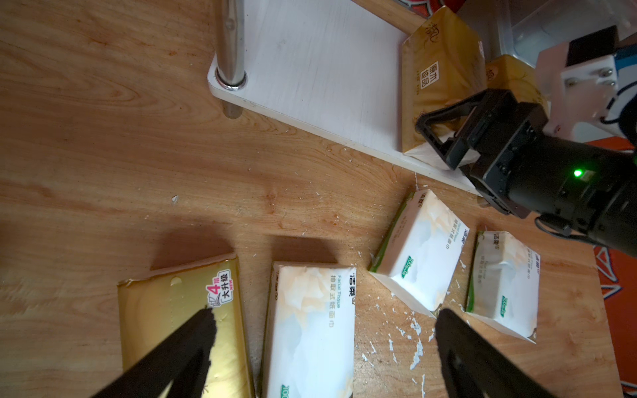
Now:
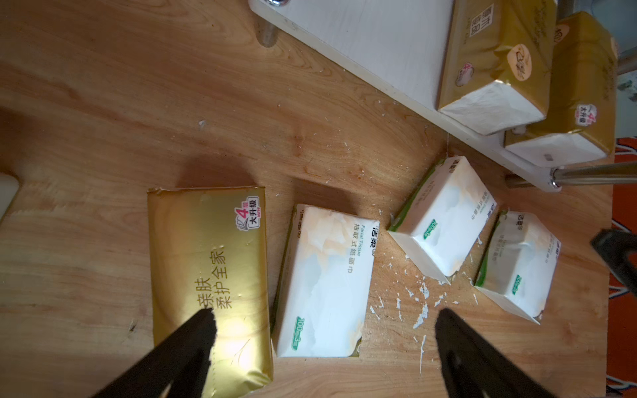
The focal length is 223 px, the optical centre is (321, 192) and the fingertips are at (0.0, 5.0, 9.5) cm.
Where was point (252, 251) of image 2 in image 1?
[226, 326]
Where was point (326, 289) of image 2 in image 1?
[309, 349]
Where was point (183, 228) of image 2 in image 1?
[155, 316]
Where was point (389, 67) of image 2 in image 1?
[346, 124]
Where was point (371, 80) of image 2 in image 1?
[330, 137]
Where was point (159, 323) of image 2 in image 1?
out of view
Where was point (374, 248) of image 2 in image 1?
[354, 295]
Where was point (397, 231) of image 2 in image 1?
[377, 272]
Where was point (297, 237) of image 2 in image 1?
[275, 299]
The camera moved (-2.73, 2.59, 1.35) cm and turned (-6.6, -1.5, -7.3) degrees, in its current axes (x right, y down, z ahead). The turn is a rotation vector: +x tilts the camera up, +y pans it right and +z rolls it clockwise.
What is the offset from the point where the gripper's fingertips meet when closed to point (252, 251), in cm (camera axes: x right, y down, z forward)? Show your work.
In image 1: (226, 326)
Lens distortion: small, but non-square pixels can throw off triangulation
Depth by eye ≈ 17.9 cm
Right of the camera ≈ -5.6 cm
Down from the camera ≈ 4.4 cm
Offset = (right, down, depth) - fingertips = (-5.6, 4.4, 17.9) - (0.0, 5.0, 9.5) = (-5.6, -0.6, 8.4) cm
Between the fingers? no
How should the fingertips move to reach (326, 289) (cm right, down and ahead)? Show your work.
In image 1: (309, 349)
Lens distortion: small
With the camera's turn undone = (309, 349) rotated by (6.6, 1.5, 7.3) degrees = (299, 311)
Disparity in x = 299 - 326 = -27 px
Pixels from centre = 299 - 321 = -22 px
Depth = (focal length * move right - pixels from centre * move ahead) / disparity = (223 * (-2.73) - (-22) * 1.35) / (-27) = (-608.79 - (-29.7)) / (-27) = -579.09 / (-27) = 21.4 cm
Right of the camera ≈ 0.5 cm
Down from the camera ≈ 8.7 cm
Offset = (right, down, depth) - fingertips = (0.5, 8.7, 21.4) - (0.0, 5.0, 9.5) = (0.5, 3.7, 11.9) cm
Between the fingers? no
